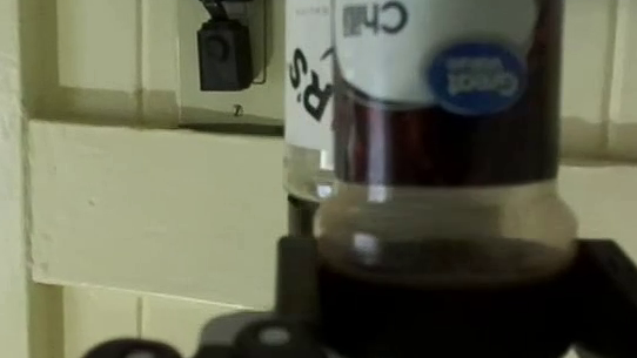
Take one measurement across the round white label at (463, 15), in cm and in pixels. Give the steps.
Actual span: about 3.6 cm
Opposite edges: (334, 15), (537, 15)
Apparent span = 537 - 334 = 203 px
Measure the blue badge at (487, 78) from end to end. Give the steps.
Actual span: about 1.7 cm
Opposite edges: (428, 78), (525, 78)
Apparent span = 525 - 428 = 97 px
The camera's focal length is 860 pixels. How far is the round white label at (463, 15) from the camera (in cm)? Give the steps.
Distance from the camera = focal length * actual span / apparent span = 860 * 3.6 / 203 = 15.3 cm
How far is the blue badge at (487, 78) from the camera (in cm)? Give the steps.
Distance from the camera = focal length * actual span / apparent span = 860 * 1.7 / 97 = 15.1 cm
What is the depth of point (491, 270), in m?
0.148
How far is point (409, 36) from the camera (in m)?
0.148
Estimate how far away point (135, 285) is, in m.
0.491
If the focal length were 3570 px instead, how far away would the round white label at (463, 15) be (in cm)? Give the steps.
Distance from the camera = focal length * actual span / apparent span = 3570 * 3.6 / 203 = 63.3 cm
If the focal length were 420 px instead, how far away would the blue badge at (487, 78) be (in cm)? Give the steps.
Distance from the camera = focal length * actual span / apparent span = 420 * 1.7 / 97 = 7.4 cm
